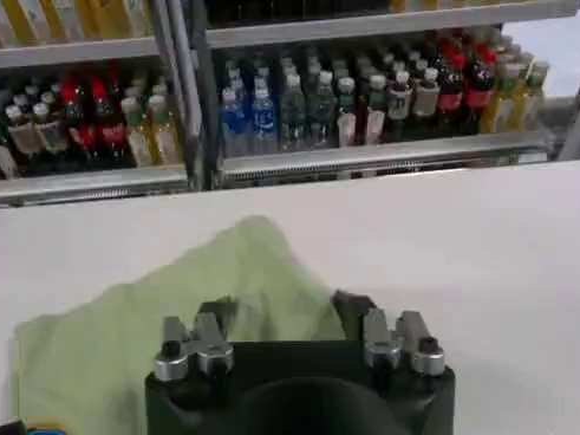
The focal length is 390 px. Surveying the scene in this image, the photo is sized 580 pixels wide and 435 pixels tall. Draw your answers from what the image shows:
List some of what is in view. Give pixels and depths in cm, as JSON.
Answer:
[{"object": "green shirt", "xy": [191, 296], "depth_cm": 23.4}]

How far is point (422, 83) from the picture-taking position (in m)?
1.020

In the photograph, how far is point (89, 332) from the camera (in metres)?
0.217

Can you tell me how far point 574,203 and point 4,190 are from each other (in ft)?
3.835

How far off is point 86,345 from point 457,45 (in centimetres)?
116.1

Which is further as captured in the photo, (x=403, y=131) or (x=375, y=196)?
(x=403, y=131)

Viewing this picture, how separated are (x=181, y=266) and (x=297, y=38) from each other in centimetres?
79.9

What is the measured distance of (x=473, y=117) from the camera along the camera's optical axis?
1.088m

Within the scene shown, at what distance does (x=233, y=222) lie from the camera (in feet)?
0.938

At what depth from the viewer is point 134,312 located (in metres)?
0.226

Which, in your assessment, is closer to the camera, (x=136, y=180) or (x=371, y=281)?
(x=371, y=281)

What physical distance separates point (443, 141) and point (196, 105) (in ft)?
2.190

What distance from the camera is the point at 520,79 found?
3.426ft

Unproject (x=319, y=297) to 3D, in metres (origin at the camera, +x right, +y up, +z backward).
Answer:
(0.017, -0.047, -0.232)

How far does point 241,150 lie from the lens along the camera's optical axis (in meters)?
1.071

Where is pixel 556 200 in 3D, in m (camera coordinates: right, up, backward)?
(0.200, 0.013, -0.297)

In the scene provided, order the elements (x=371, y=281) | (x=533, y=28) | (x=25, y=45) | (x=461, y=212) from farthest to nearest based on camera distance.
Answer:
(x=533, y=28) > (x=25, y=45) > (x=461, y=212) > (x=371, y=281)

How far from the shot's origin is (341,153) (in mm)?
1071
